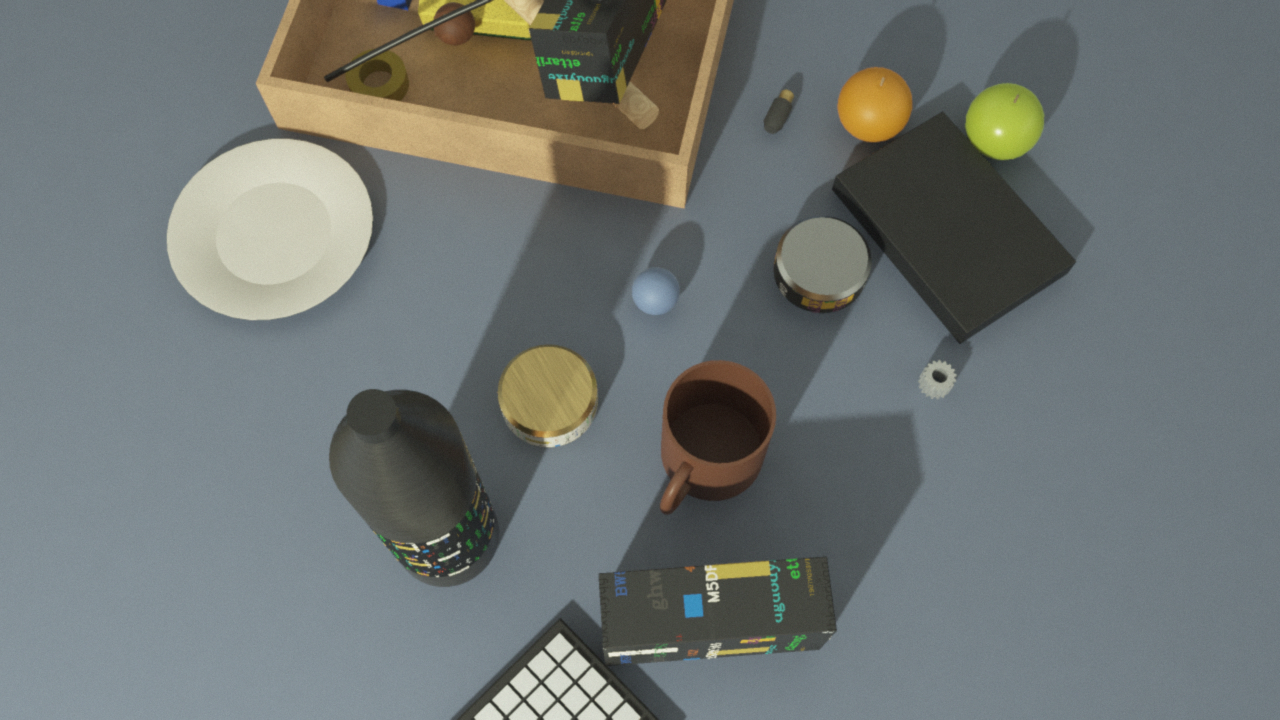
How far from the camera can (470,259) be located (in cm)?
111.2

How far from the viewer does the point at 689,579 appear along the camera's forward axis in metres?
0.906

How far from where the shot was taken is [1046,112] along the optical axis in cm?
117.2

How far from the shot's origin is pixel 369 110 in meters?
1.094

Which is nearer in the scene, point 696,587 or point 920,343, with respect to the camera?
point 696,587

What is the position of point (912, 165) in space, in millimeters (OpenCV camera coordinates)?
(253, -180, 1119)

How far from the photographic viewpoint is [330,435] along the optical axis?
1048 millimetres

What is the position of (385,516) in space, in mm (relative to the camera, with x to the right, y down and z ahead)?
(-166, 102, 785)

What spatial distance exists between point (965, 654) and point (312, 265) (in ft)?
2.177

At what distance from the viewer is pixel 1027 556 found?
100.9cm

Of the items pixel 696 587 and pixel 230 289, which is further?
pixel 230 289

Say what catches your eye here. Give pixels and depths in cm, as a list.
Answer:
- ball (655, 291): 105.5 cm

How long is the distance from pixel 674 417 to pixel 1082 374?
36.6 cm

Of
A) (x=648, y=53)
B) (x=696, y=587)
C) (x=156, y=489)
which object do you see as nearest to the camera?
(x=696, y=587)

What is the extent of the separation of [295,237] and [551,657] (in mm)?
456

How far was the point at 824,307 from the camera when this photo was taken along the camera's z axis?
3.529 ft

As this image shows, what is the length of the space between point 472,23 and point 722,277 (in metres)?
0.338

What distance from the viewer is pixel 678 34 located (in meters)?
1.202
